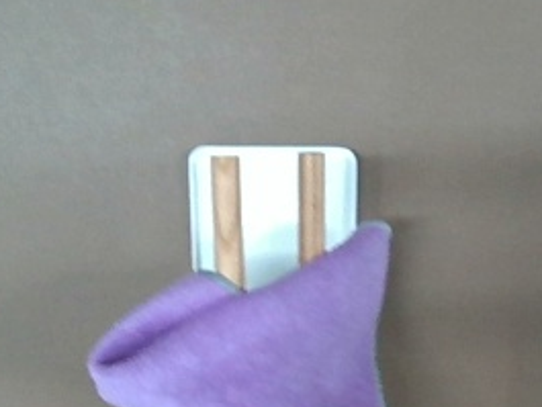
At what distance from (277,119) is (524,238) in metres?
0.180

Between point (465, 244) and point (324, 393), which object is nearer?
point (324, 393)

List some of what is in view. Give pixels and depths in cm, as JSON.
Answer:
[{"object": "rack", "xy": [275, 170], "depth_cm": 51.7}, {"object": "towel", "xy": [260, 369], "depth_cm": 38.6}]

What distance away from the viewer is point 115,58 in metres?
0.524

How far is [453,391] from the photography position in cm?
52.7

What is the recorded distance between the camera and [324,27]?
1.683ft

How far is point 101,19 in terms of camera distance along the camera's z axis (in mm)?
523

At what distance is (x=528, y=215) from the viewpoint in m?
0.513

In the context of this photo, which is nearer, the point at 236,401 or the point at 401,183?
the point at 236,401

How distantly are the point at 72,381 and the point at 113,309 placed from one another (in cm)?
5.8

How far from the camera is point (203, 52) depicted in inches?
20.46

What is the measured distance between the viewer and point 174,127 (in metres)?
0.525

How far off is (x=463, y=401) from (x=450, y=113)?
0.196m

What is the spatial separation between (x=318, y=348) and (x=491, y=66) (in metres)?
0.223

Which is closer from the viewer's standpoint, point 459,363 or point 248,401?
point 248,401

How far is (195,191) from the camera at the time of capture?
52.4 cm

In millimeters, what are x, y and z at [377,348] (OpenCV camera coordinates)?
(72, 98, 528)

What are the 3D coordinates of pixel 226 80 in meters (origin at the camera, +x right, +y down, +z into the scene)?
(-0.026, -0.075, 0.520)
